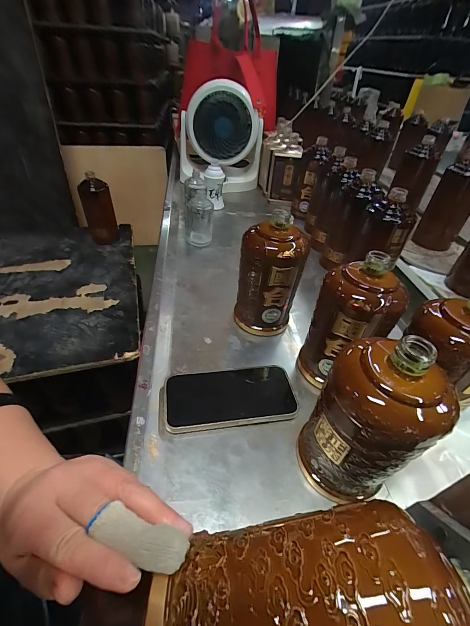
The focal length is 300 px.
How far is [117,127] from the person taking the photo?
1422mm

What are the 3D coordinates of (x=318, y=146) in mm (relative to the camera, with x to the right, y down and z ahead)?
(203, -404, 720)

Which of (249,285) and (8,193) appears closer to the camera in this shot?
(249,285)

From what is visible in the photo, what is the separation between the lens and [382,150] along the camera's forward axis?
2.702 ft

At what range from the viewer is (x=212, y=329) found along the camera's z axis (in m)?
0.47

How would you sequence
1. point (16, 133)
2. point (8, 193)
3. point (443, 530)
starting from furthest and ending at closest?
point (8, 193) → point (16, 133) → point (443, 530)

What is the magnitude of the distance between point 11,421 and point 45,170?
1.53 m

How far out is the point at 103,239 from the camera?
87.7 cm

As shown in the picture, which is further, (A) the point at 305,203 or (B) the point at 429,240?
(A) the point at 305,203

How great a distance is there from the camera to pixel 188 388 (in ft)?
1.21

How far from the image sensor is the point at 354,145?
91.8 centimetres

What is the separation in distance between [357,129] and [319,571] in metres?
1.14

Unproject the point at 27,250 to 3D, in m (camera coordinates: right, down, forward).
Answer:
(-0.572, -0.171, 0.817)

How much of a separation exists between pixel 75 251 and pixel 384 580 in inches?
35.83

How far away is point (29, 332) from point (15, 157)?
1213 millimetres

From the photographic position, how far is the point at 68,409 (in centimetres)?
60.8

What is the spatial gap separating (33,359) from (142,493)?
481 millimetres

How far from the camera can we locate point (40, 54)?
3.876 feet

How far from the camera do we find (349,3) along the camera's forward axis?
1.29 m

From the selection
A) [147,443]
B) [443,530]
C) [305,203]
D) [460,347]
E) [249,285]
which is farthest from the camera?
[305,203]

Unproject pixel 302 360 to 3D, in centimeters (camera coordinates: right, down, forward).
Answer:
(9.4, 6.7, 41.5)

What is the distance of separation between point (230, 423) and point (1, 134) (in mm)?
1642

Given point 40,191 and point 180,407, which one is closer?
point 180,407
